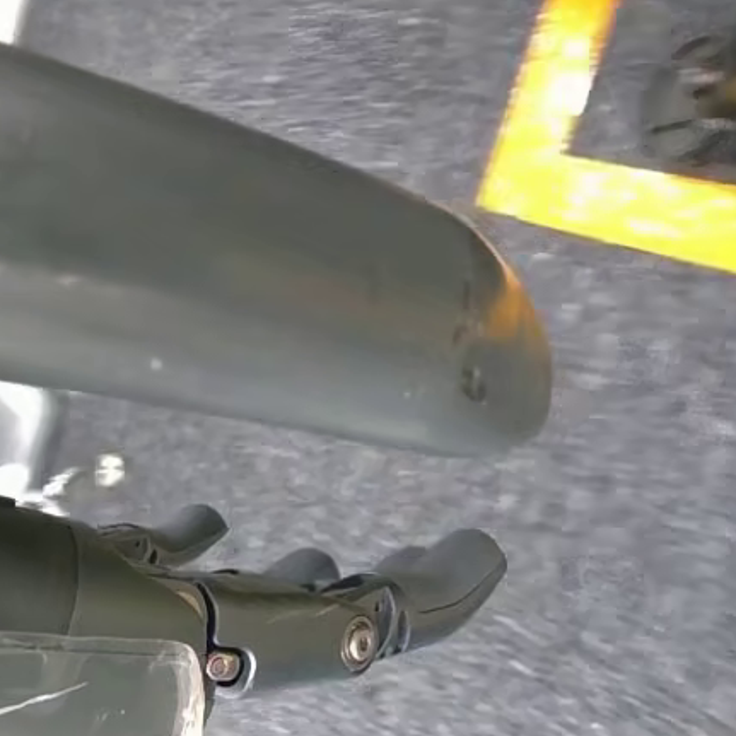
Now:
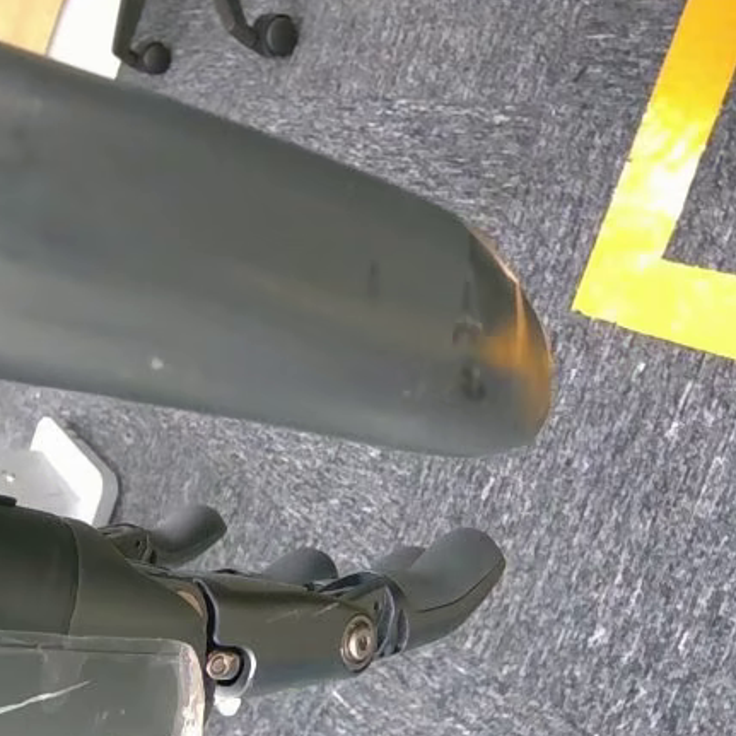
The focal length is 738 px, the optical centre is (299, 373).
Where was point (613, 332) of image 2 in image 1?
[513, 225]
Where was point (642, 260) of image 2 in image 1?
[542, 155]
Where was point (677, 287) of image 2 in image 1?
[571, 180]
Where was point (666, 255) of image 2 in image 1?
[565, 150]
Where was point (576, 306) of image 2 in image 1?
[479, 202]
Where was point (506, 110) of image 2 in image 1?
[416, 12]
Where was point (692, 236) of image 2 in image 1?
[585, 131]
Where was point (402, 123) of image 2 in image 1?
[318, 28]
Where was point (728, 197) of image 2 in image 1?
[616, 92]
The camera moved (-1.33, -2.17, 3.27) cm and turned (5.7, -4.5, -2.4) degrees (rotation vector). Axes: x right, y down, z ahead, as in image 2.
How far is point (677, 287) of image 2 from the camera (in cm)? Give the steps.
In image 1: (571, 180)
Lens distortion: small
With the camera's turn undone = (571, 180) rotated by (-5.7, 4.5, 2.4) degrees = (639, 265)
Parallax in x = 639 - 677 = -38 px
Pixels from centre = 639 - 299 = 340 px
Depth = (focal length · move right - pixels from centre · move ahead) / parallax = (738 · (-1.33) - 340 · 3.27) / (-38) = (-981.54 - 1111.8) / (-38) = -2093.34 / (-38) = 55.1 cm
